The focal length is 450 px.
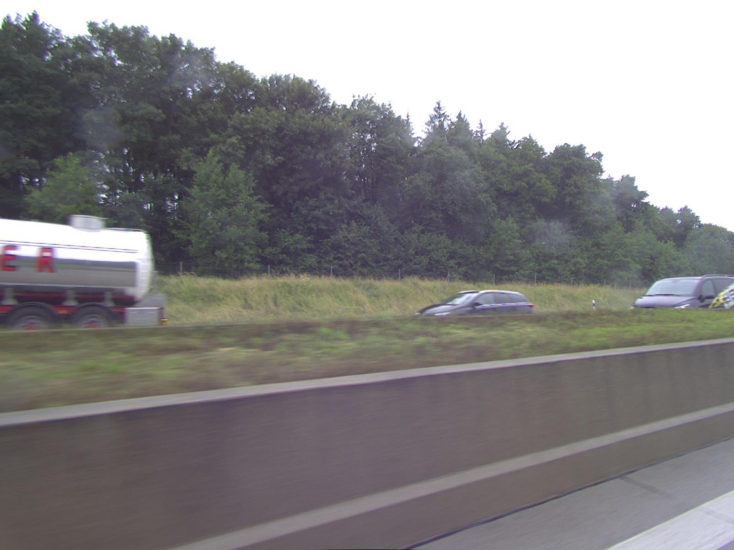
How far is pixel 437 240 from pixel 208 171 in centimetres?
2409

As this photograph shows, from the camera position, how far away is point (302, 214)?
4352 centimetres

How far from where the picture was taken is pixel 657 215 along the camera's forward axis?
78.5 metres

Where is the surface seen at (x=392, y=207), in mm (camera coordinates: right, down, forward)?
(3017, -7702, 53417)

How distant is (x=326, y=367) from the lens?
290cm

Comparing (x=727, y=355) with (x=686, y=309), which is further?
(x=686, y=309)

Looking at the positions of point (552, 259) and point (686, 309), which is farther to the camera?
point (552, 259)

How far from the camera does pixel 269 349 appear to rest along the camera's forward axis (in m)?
3.74

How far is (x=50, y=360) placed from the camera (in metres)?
3.29

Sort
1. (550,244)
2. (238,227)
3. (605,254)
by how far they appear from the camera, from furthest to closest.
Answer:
(605,254) → (550,244) → (238,227)

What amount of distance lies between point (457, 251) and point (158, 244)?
39547 mm

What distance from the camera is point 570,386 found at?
348 centimetres

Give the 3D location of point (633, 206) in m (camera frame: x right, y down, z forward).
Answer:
(44.92, -11.11, 75.56)

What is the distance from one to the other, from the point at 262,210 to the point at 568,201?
44952 mm

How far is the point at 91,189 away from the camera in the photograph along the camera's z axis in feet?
110

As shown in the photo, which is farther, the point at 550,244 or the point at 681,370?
the point at 550,244

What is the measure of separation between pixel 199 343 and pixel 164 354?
51 cm

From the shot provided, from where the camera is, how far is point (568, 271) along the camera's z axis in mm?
53903

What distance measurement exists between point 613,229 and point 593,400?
211 ft

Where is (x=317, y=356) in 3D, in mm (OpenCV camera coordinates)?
(-391, 611, 3538)

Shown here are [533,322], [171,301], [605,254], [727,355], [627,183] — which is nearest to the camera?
[727,355]

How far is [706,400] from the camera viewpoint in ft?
14.8

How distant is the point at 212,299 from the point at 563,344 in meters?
12.2
